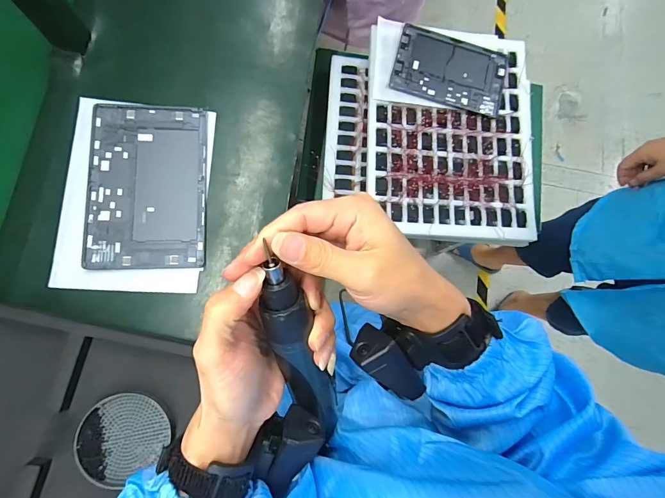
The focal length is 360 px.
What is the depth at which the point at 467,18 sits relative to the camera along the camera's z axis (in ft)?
5.251

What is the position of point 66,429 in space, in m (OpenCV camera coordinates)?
(-0.357, 0.243, 0.480)

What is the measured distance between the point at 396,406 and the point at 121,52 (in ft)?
2.129

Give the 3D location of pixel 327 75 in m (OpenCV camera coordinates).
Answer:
(-0.013, -0.404, 0.836)

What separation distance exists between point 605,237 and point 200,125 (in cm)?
75.5

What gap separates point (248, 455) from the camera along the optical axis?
24.7cm

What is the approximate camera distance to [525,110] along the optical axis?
841mm

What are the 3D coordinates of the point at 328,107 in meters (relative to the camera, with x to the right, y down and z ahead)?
(-0.010, -0.323, 0.818)

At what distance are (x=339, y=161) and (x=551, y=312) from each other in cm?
73.2

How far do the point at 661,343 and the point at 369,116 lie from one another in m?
0.685

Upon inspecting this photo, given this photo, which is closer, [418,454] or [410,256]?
[410,256]

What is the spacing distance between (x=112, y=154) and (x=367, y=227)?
0.508m

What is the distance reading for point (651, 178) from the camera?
2.162 feet

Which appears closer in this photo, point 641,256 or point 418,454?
point 418,454

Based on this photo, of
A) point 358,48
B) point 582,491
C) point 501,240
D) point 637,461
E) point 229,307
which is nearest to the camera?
point 229,307

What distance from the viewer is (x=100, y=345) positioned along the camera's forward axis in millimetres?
502

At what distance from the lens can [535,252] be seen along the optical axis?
3.355 ft

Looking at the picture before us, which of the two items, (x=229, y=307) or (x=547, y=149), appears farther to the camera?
(x=547, y=149)

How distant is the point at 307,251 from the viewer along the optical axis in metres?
0.204

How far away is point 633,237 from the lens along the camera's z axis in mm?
622

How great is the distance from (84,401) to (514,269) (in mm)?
1428

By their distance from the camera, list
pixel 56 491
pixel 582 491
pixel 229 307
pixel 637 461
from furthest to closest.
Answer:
pixel 56 491 > pixel 637 461 > pixel 582 491 > pixel 229 307

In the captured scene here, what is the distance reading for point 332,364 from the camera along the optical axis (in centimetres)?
24.3
